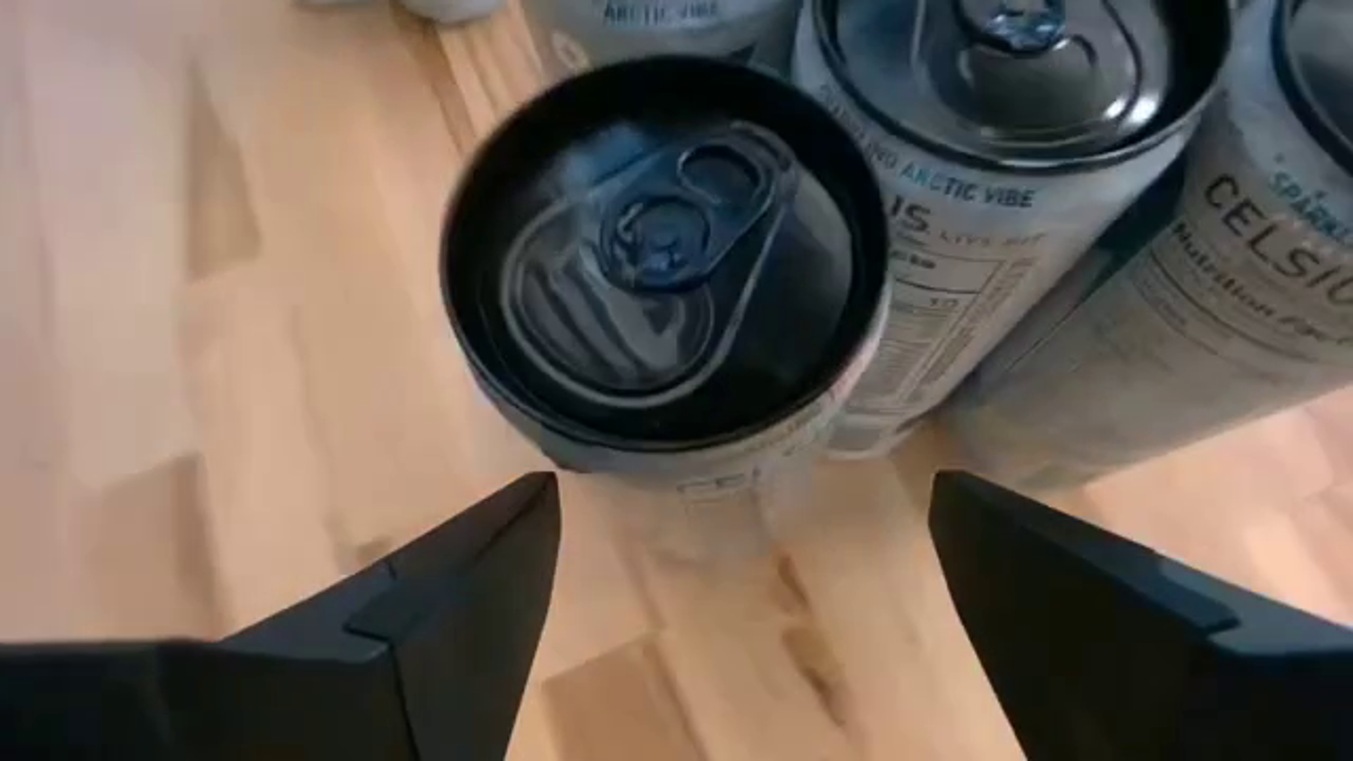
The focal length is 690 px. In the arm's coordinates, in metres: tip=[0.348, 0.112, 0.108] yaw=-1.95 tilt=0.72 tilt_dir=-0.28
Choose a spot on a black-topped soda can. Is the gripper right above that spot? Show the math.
Black-topped soda can: at (664, 239)
Where the gripper would land: (759, 497)
Error right in the picture ≈ -0.011 m
Error up in the picture ≈ 0.025 m
Picture right, in the arm's axes = (cos(yaw), sin(yaw)) = (cos(-1.95), sin(-1.95)) = (-0.370, -0.929)
Picture up, in the arm's axes = (-sin(yaw), cos(yaw)) = (0.929, -0.370)
Move = error right · picture right + error up · picture up = -0.011 · (-0.370, -0.929) + 0.025 · (0.929, -0.370) = (0.027, 0.001) m
New position = tip + move = (0.348, 0.112) + (0.027, 0.001) = (0.375, 0.113) m
Length of the move = √(0.027² + 0.001²) = 0.027 m
Lined up (within 0.02 m)? 0.027 ≥ 0.02, so no
